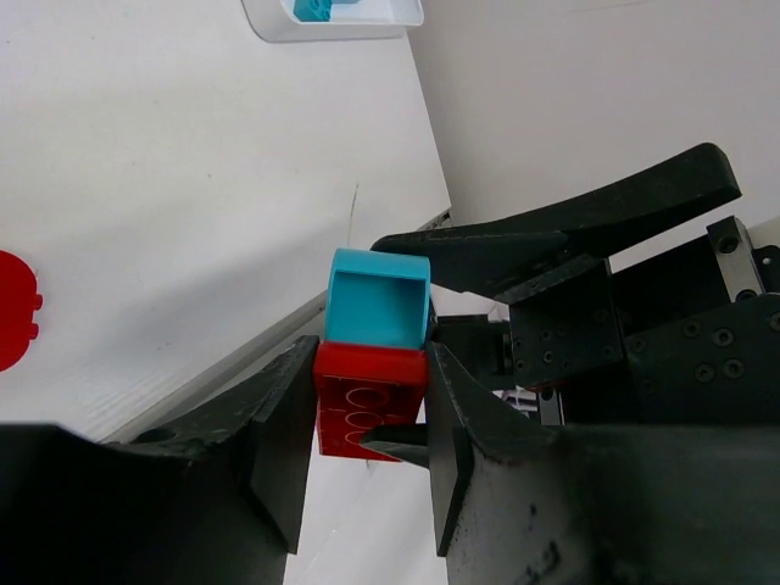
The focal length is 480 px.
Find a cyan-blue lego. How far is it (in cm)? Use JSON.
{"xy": [378, 305], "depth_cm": 15.0}
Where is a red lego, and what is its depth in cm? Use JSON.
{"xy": [369, 386], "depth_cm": 13.4}
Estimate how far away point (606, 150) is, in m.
0.627
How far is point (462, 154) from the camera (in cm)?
73.3
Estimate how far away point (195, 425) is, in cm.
7.9
